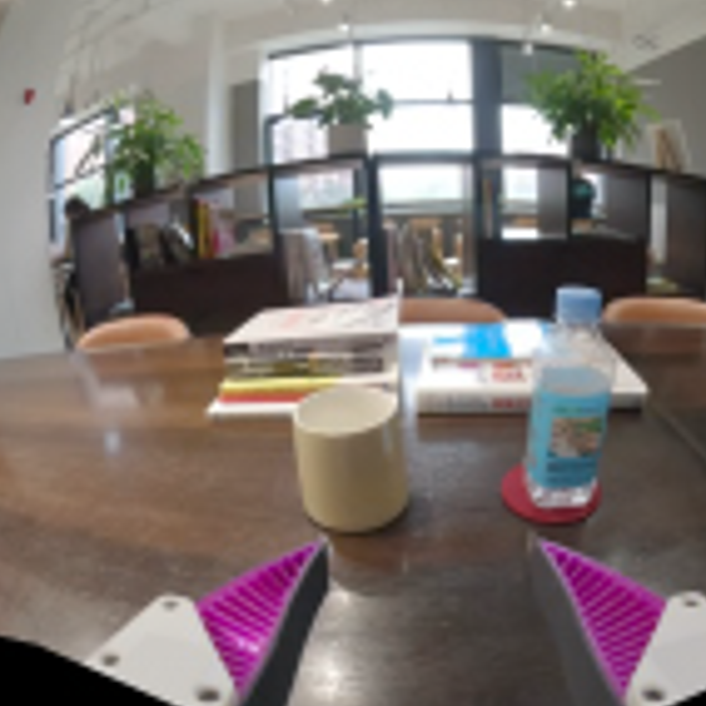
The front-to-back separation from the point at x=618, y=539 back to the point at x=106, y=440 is 24.5 cm.
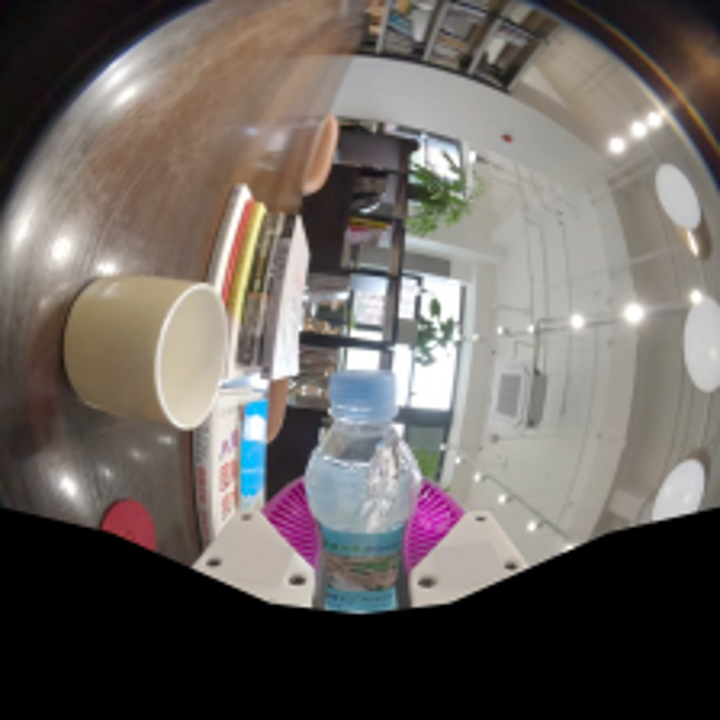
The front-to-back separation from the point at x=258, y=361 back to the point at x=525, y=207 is 396.9 cm.
